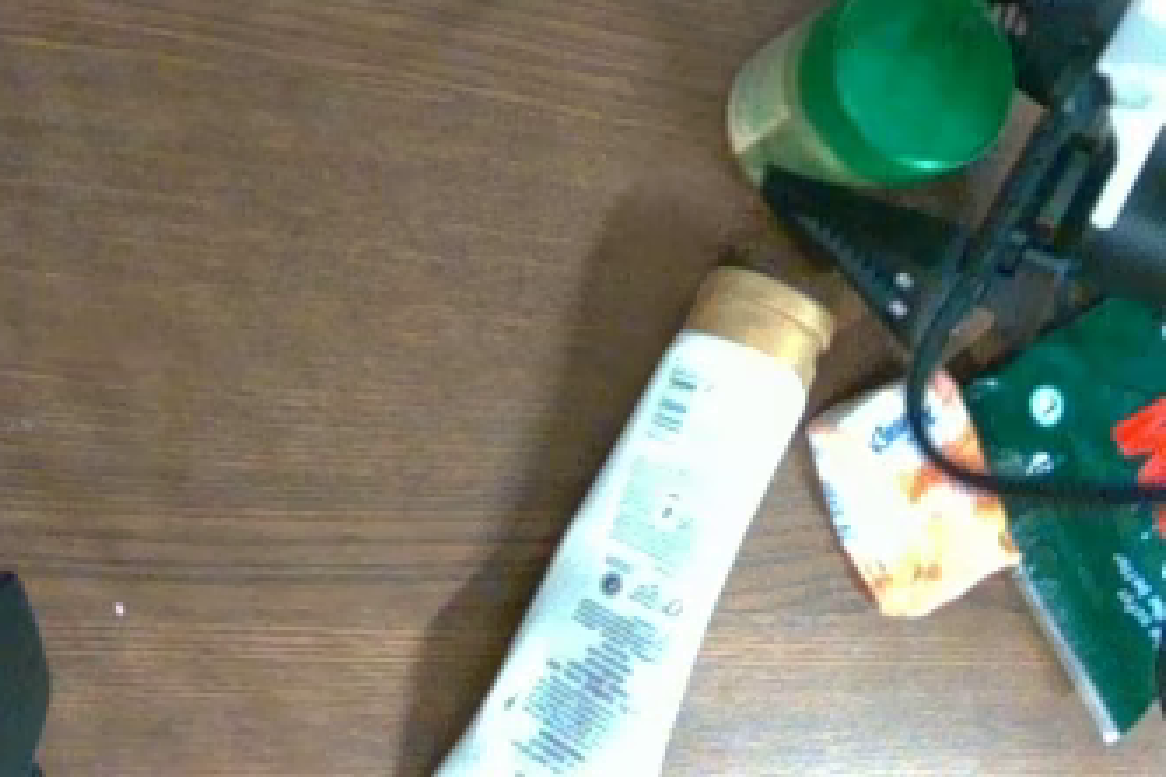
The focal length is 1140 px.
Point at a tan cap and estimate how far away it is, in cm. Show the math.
Position in the image: (758, 313)
Opposite edges: (700, 287), (823, 347)
Span in pixels = sqrt((823 - 700)^2 + (347 - 287)^2) = 137 px
Physical span: about 4.5 cm
Depth = focal length * physical span / span in pixels = 1140 * 4.5 / 137 = 37.4 cm
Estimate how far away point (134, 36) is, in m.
0.37
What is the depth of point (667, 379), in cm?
37.3
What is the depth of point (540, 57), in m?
0.41
